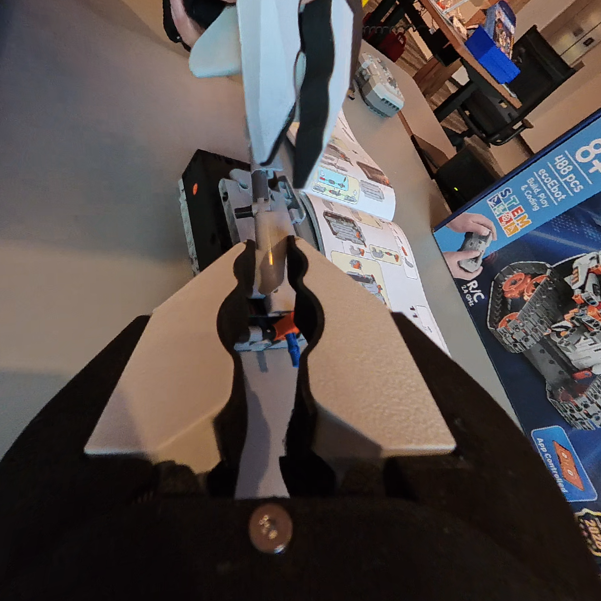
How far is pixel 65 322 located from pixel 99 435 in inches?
4.10

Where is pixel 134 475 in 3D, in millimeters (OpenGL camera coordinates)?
(-28, -29, -61)

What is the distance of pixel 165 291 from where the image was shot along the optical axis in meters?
0.184

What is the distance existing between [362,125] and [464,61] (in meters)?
2.045

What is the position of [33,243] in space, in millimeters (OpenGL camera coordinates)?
(-119, 26, -153)

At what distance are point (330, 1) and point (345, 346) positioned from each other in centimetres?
17.4

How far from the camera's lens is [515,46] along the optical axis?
8.161ft

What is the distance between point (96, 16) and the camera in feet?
0.800

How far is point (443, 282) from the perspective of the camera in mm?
392

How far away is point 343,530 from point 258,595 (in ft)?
0.043

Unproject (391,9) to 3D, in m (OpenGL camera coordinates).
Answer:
(0.714, 2.302, -2.764)

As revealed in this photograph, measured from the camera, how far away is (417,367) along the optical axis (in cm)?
8.3

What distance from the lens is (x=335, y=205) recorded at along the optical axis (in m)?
0.312

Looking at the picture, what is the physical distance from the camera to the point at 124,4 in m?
0.271

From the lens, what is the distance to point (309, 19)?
6.78 inches

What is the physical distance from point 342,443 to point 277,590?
0.089 ft

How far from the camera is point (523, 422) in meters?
0.345

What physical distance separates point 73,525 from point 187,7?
20.9cm
